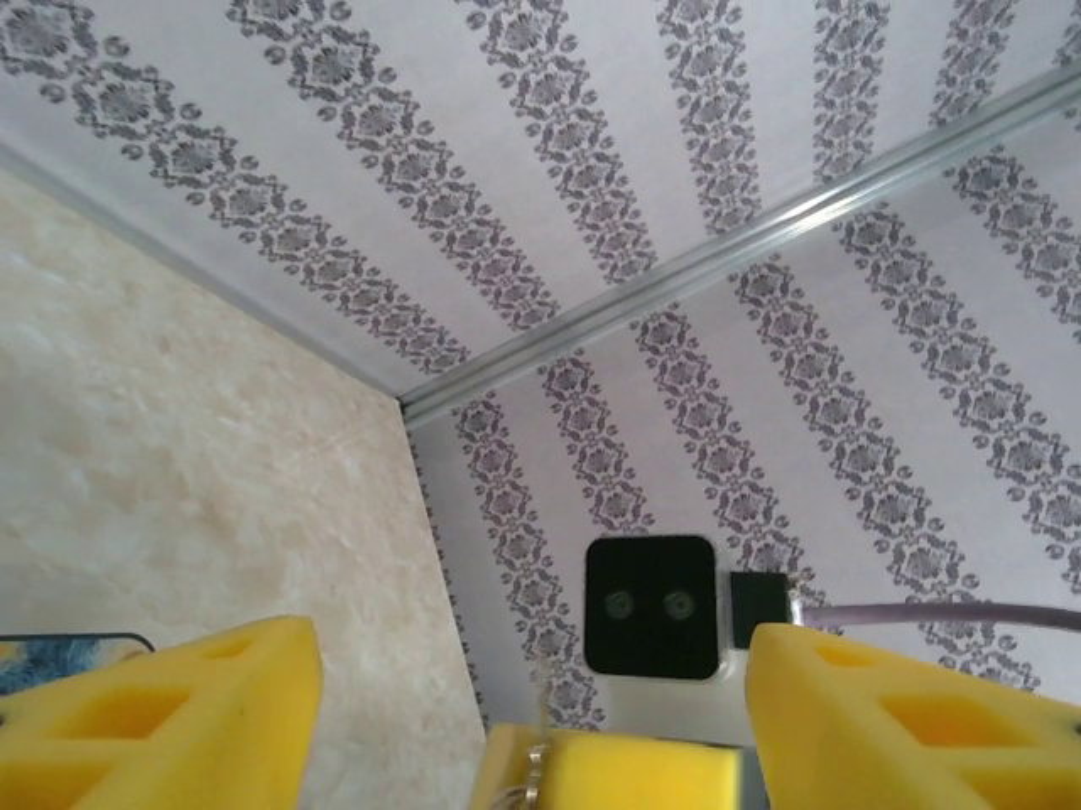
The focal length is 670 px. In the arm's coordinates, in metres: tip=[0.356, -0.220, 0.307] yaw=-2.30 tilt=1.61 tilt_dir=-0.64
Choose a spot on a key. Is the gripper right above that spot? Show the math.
Key: at (541, 743)
Going straight down, the gripper lands: left of the picture
Error right in the picture ≈ 0.022 m
Error up in the picture ≈ 0.006 m
Picture right, in the arm's axes = (cos(yaw), sin(yaw)) = (cos(-2.30), sin(-2.30)) = (-0.666, -0.746)
Picture up, in the arm's axes = (-sin(yaw), cos(yaw)) = (0.746, -0.666)
Move = error right × picture right + error up × picture up = 0.022 × (-0.666, -0.746) + 0.006 × (0.746, -0.666) = (-0.010, -0.020) m
Target = tip + move = (0.356, -0.220) + (-0.010, -0.020) = (0.346, -0.240) m
Distance to move = √((-0.010)² + (-0.020)²) = 0.022 m
Lined up (within 0.02 m)? 0.022 ≥ 0.02, so no
